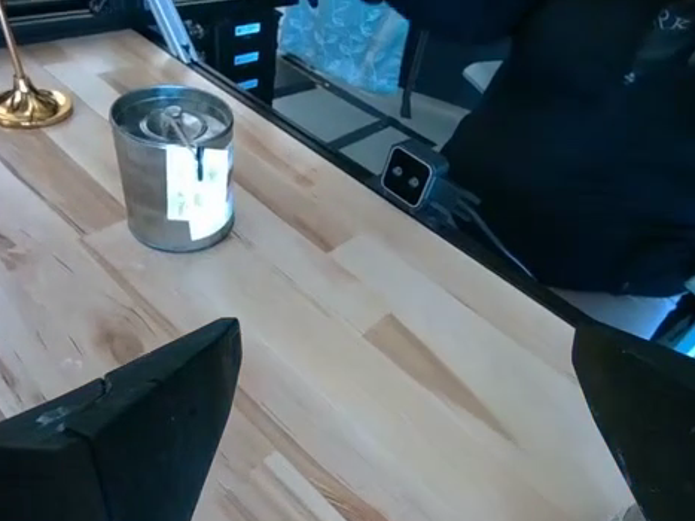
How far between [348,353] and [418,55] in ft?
8.159

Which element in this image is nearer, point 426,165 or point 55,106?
point 426,165

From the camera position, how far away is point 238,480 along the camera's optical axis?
25.2 centimetres

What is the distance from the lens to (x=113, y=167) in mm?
418

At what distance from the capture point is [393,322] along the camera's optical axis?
345mm

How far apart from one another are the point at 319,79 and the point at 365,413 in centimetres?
264.8

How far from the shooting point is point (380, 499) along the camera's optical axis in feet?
0.838

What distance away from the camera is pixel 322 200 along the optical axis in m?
0.432

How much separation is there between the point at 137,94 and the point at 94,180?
0.107m

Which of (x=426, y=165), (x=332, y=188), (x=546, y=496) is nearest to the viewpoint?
(x=546, y=496)

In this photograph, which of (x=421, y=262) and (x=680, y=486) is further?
(x=421, y=262)

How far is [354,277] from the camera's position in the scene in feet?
1.218

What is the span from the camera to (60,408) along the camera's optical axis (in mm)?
65

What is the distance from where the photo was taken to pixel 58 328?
0.983 ft

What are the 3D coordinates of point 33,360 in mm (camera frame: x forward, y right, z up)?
(282, -180, -58)

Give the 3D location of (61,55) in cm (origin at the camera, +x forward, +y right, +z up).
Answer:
(54.1, -31.3, 22.4)

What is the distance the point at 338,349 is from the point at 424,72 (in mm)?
2550

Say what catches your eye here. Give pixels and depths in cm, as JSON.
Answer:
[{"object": "silvery holder", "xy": [174, 170], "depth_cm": 30.5}]
